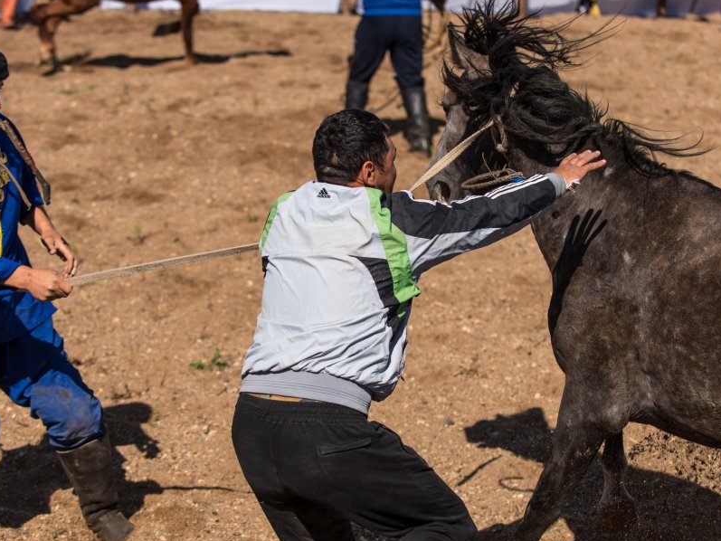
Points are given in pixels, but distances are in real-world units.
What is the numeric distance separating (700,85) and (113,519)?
890 cm

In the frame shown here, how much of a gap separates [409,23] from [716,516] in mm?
5714

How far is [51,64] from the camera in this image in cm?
1141

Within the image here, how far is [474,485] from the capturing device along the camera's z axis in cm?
474

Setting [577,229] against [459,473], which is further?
[459,473]

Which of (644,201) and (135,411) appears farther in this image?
(135,411)

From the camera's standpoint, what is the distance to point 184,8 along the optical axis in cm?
1175

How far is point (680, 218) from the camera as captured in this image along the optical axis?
3.60m

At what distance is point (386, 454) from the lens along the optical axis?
2.84 m

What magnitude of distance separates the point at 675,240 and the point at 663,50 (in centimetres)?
957

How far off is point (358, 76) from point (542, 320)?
3729 mm

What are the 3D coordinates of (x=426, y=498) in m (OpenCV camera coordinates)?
(0.20, 0.70, 2.88)

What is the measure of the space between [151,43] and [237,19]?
1.90 metres

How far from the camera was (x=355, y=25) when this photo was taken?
13.7 meters

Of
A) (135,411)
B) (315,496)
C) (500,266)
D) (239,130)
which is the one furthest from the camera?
(239,130)

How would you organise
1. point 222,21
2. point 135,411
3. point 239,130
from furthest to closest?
point 222,21, point 239,130, point 135,411

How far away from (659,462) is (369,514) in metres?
2.51

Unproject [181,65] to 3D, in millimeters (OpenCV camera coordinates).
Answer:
(-2214, -2532, 11633)

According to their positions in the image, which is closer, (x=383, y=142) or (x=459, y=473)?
(x=383, y=142)

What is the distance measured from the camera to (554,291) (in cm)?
391

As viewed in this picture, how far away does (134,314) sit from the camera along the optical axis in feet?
21.2

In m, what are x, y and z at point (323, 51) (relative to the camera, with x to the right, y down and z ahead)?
(-0.49, -2.87, 12.33)

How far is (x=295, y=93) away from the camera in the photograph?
10.4 m
